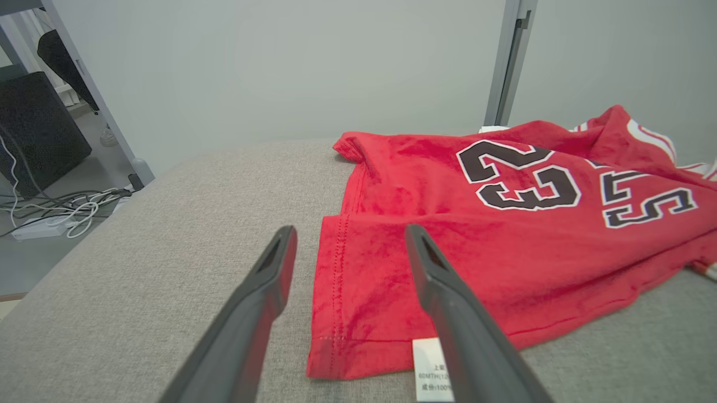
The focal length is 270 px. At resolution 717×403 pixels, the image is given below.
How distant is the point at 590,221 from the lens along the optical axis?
21.0cm

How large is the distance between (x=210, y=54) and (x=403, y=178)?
597 millimetres

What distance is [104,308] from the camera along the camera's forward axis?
204mm

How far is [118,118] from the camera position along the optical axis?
69.8cm

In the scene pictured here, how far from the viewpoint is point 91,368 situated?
6.66 inches

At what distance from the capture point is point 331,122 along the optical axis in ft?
2.306

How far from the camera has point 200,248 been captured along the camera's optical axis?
9.49 inches

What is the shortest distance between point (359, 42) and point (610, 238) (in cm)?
59.9

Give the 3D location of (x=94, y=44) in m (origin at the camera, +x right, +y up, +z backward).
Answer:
(-0.604, 0.396, -0.589)

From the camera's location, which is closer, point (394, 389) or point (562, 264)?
point (394, 389)

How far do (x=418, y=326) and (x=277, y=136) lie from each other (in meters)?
0.678

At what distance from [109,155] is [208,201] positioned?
161.0cm

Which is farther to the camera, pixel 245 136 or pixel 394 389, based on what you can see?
pixel 245 136

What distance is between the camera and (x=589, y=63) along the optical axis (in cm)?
60.9

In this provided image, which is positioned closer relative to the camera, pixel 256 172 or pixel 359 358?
pixel 359 358

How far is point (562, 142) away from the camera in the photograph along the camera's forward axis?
269 millimetres

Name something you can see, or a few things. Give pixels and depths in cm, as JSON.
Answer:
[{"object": "white label", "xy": [432, 370], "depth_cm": 14.1}]

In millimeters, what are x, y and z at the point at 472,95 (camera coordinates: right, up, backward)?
(278, 294, -658)
